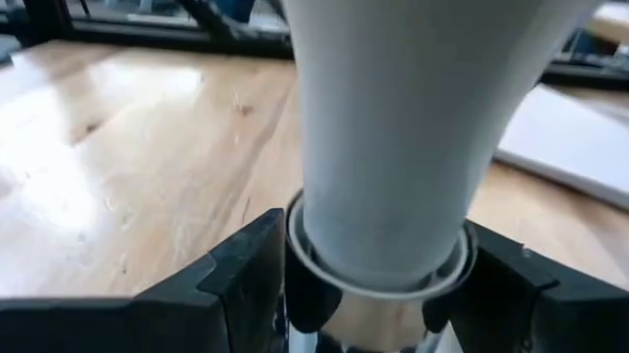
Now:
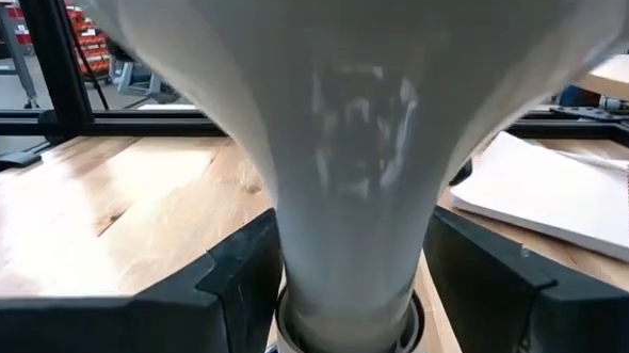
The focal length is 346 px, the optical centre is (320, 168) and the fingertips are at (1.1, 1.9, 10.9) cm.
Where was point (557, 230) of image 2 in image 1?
[572, 178]
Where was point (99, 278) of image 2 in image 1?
[72, 191]
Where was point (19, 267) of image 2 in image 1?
out of view
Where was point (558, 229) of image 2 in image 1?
[573, 177]
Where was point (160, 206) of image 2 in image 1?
[143, 120]
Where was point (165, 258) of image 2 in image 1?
[145, 173]
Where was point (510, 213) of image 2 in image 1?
[527, 157]
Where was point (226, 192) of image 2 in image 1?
[217, 112]
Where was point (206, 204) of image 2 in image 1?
[193, 122]
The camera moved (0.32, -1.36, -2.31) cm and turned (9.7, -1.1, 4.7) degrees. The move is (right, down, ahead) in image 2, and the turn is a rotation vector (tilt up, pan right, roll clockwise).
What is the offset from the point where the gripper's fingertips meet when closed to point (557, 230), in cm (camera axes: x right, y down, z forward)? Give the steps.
Same point in image 1: (572, 178)
Lens distortion: small
With the camera's turn undone = (572, 178) rotated by (-9.7, 1.1, -4.7) degrees = (588, 216)
Parallax in x = 588 − 557 = 31 px
Pixels from centre = 588 − 320 = 268 px
Depth = (focal length × move right − pixels from centre × move ahead) ÷ parallax = (346 × 0.32 − 268 × (-2.31)) ÷ 31 = (110.72 − (-619.08)) ÷ 31 = 729.8 ÷ 31 = 23.5 cm
Right of the camera ≈ 16.3 cm
Down from the camera ≈ 4.3 cm
Offset = (right, down, depth) − fingertips = (16.3, 4.3, 23.5) − (1.1, 1.9, 10.9) = (15.2, 2.4, 12.6) cm
Is that point where the fingertips would close? no
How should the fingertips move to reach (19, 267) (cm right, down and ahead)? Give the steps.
Same point in image 1: out of view, so can't triangulate
Estimated depth ≈ 23.2 cm
Right of the camera ≈ -20.5 cm
Down from the camera ≈ 6.7 cm
Offset = (right, down, depth) − fingertips = (-20.5, 6.7, 23.2) − (1.1, 1.9, 10.9) = (-21.6, 4.8, 12.3) cm
Is that point where the fingertips would close? no
